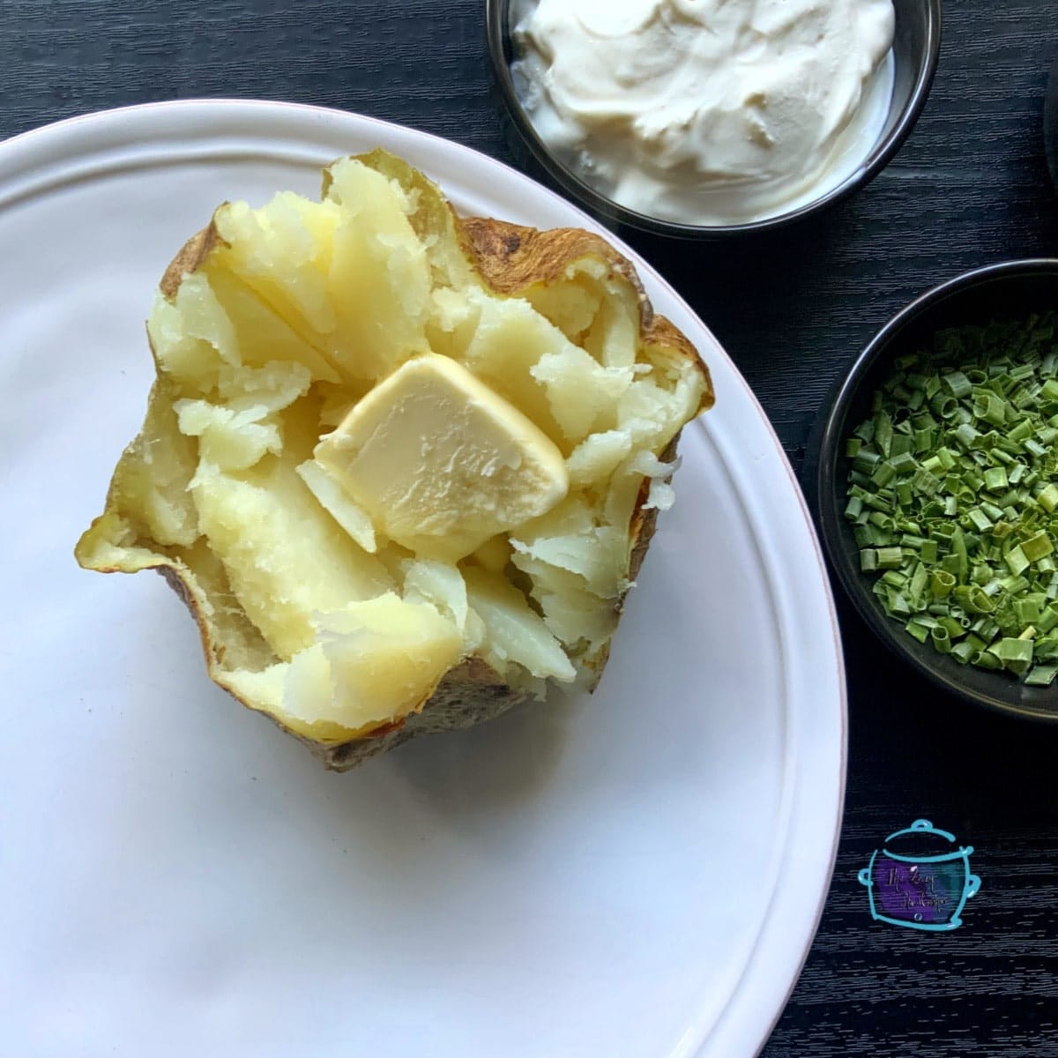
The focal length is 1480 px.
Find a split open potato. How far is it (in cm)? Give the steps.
Location: (398, 457)
Endpoints: (208, 668), (599, 240)
Apparent span = sqrt((599 - 208)^2 + (668 - 240)^2) = 580 px
Physical span ≈ 9.7 cm
Distance = focal length * physical span / apparent span = 1480 * 9.7 / 580 = 24.8 cm
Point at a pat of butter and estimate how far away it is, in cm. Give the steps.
Location: (443, 459)
Endpoints: (329, 434), (566, 491)
Apparent span = sqrt((566 - 329)^2 + (491 - 434)^2) = 244 px
Physical span ≈ 4.0 cm
Distance = focal length * physical span / apparent span = 1480 * 4.0 / 244 = 24.3 cm
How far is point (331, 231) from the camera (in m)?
0.248
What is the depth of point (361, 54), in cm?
32.3
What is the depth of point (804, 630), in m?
0.296
